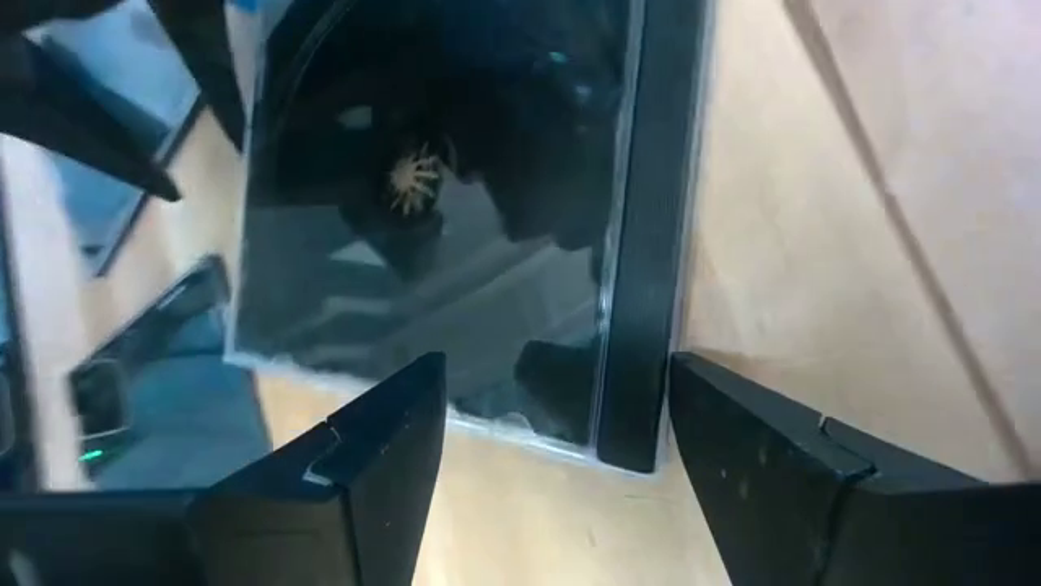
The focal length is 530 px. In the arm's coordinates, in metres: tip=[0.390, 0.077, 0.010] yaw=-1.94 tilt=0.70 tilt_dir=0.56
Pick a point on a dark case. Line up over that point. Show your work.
Dark case: pixel (439, 212)
Spot straight below the gripper: (605, 376)
Offset right in the image ≈ -0.045 m
Offset up in the image ≈ 0.042 m
Image right, in the arm's axes = (cos(yaw), sin(yaw)) = (cos(-1.94), sin(-1.94)) = (-0.361, -0.933)
Image up, in the arm's axes = (-sin(yaw), cos(yaw)) = (0.933, -0.361)
Move = offset right * image right + offset up * image up = -0.045 * (-0.361, -0.933) + 0.042 * (0.933, -0.361) = (0.055, 0.027) m
Goal = tip + move = (0.390, 0.077) + (0.055, 0.027) = (0.445, 0.104) m
Length of the move = sqrt(0.055^2 + 0.027^2) = 0.061 m
Lined up before the move (within 0.02 m)? 0.061 >= 0.02, so no
